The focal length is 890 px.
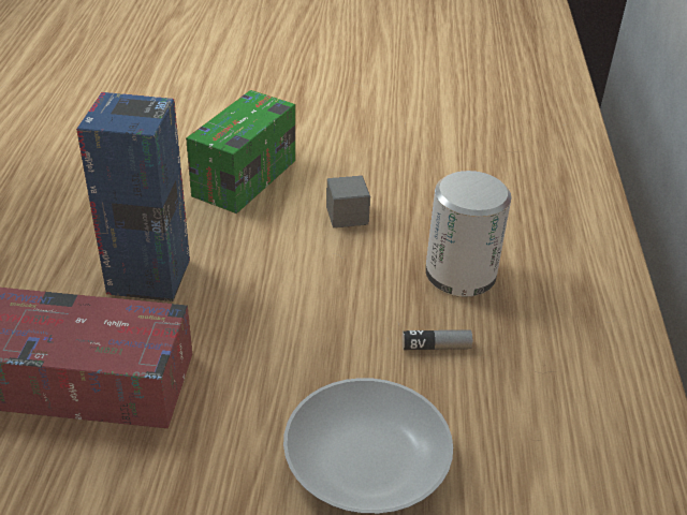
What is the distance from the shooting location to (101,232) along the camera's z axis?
2.761 ft

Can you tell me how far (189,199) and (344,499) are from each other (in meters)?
0.447

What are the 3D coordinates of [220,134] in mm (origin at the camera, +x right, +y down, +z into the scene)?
(-135, -135, 981)

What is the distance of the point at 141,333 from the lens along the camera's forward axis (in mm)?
764

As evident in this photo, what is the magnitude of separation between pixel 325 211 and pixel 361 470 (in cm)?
36.2

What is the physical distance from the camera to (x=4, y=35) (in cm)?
132.3

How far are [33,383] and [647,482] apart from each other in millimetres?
517

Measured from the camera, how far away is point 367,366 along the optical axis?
2.722ft

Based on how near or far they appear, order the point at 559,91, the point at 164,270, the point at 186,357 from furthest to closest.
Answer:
the point at 559,91
the point at 164,270
the point at 186,357

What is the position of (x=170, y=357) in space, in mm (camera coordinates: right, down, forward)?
(-145, 84, 747)

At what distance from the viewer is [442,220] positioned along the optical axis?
0.861 m

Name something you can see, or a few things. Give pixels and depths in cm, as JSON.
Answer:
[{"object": "can", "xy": [467, 233], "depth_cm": 85.2}, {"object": "battery", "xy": [437, 339], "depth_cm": 83.8}, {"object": "bowl", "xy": [368, 445], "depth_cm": 75.3}, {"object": "box", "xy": [242, 150], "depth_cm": 96.6}]

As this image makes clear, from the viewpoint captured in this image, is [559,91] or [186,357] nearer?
[186,357]

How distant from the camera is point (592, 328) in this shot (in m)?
0.879

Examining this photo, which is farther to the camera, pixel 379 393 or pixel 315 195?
pixel 315 195

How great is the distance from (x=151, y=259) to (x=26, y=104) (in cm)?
44.3

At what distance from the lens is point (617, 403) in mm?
804

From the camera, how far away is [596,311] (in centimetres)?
89.9
